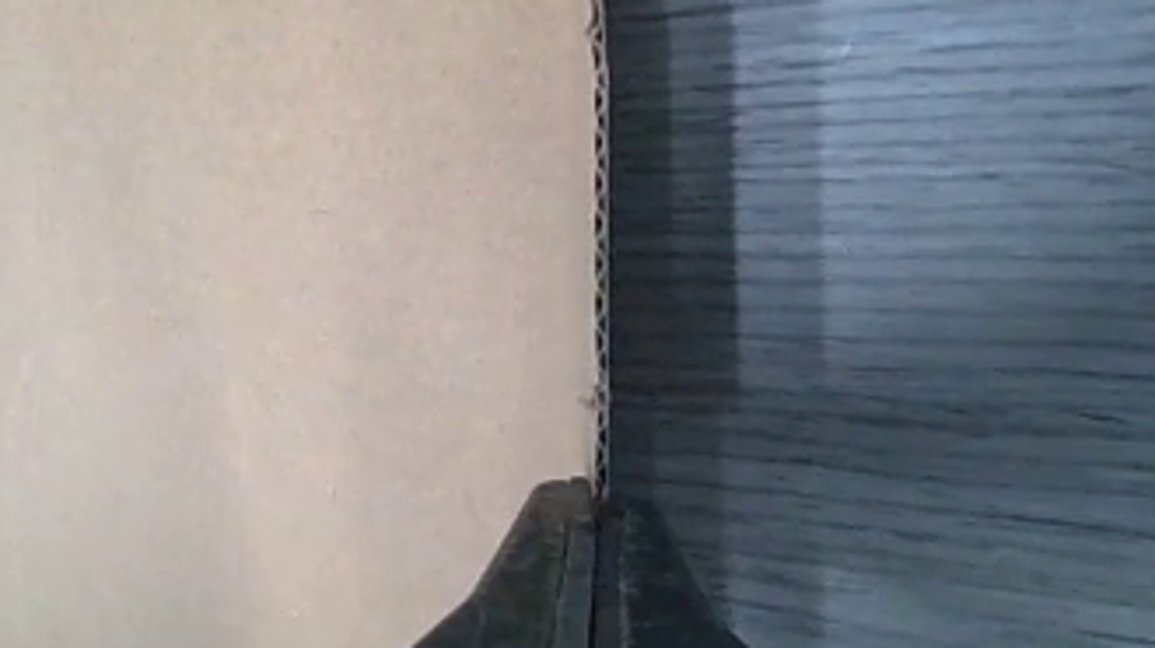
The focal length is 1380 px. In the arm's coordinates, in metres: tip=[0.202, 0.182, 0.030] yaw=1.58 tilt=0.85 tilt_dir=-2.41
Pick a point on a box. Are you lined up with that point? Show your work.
Box: at (138, 134)
Where the gripper would land, going straight down: (680, 485)
Error right in the picture: about -0.092 m
Error up in the picture: about 0.036 m
Picture right, in the arm's axes = (cos(yaw), sin(yaw)) = (cos(1.58), sin(1.58)) = (-0.009, 1.000)
Picture up, in the arm's axes = (-sin(yaw), cos(yaw)) = (-1.000, -0.009)
Move = error right * picture right + error up * picture up = -0.092 * (-0.009, 1.000) + 0.036 * (-1.000, -0.009) = (-0.035, -0.092) m
Target = tip + move = (0.202, 0.182) + (-0.035, -0.092) = (0.167, 0.090) m
Distance to move = sqrt((-0.035)^2 + (-0.092)^2) = 0.098 m
Lined up (within 0.02 m)? 0.098 >= 0.02, so no
